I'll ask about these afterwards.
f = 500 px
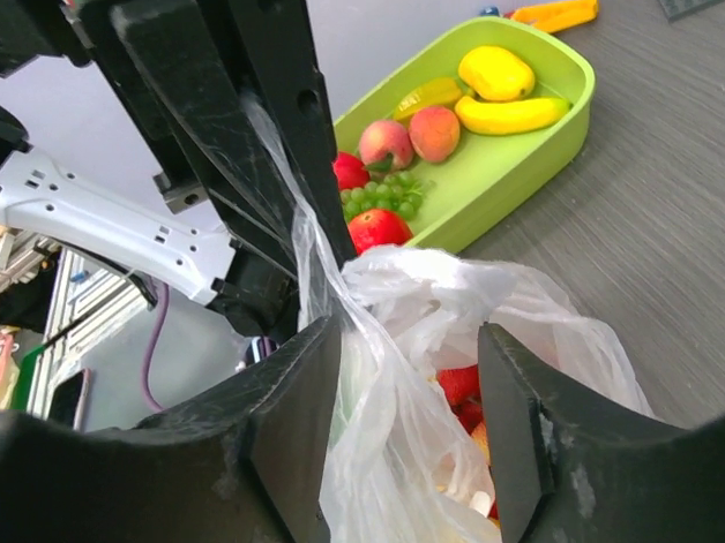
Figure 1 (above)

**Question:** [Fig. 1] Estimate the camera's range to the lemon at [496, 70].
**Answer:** 600 mm

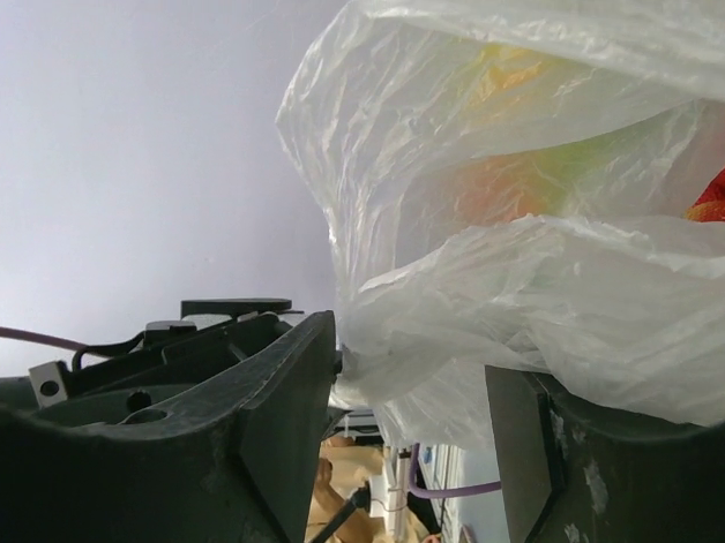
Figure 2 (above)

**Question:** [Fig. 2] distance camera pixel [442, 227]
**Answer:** 139 mm

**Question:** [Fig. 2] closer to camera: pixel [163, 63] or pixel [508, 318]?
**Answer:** Pixel [508, 318]

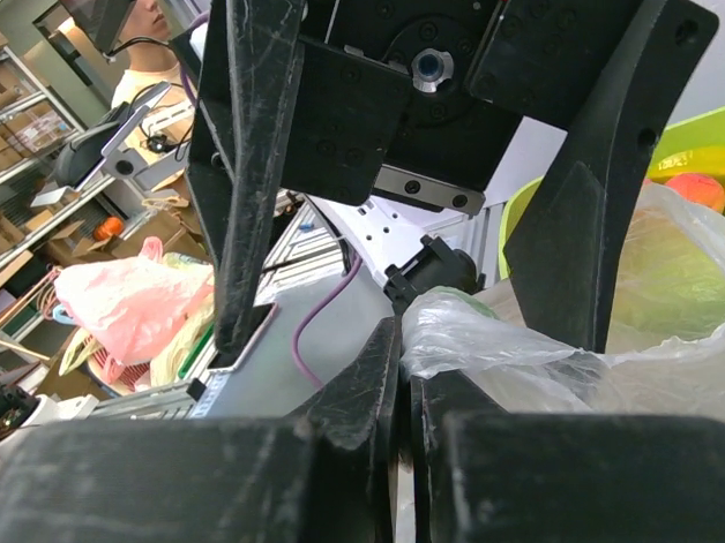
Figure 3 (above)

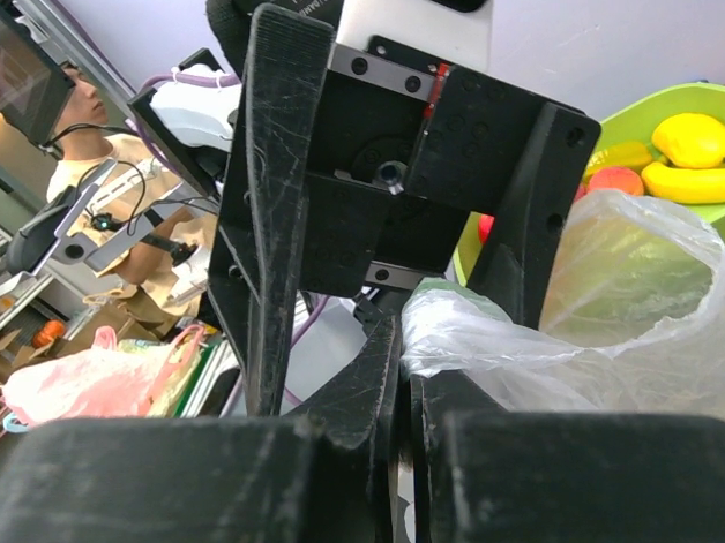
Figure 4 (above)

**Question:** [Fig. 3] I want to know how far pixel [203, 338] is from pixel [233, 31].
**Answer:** 1203 mm

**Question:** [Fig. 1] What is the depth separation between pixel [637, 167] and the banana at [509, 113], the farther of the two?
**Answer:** 97 mm

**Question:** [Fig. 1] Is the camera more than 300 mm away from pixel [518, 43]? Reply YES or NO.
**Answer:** YES

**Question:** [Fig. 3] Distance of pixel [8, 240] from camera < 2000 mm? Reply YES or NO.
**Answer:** NO

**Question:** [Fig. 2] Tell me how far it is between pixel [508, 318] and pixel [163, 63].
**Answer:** 708 mm

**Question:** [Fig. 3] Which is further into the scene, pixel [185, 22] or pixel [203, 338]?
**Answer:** Pixel [203, 338]

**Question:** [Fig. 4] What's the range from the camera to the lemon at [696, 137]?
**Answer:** 523 mm

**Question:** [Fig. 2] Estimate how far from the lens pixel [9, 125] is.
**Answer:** 690 mm

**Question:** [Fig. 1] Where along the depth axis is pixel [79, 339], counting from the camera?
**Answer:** 931 mm

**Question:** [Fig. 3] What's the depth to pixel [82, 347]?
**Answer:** 1350 mm

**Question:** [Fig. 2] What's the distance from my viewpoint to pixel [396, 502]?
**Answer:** 1359 mm

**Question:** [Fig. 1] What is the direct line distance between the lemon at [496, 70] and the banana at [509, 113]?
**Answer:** 65 mm

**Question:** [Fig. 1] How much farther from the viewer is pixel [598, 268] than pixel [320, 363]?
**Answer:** 329 mm

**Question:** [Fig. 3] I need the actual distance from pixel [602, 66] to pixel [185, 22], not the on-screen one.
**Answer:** 699 mm

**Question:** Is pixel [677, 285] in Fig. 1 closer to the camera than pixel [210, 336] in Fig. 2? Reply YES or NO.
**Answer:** NO

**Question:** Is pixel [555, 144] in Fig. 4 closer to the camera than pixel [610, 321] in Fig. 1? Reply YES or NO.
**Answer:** YES

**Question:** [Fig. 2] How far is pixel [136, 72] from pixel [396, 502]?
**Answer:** 1185 mm

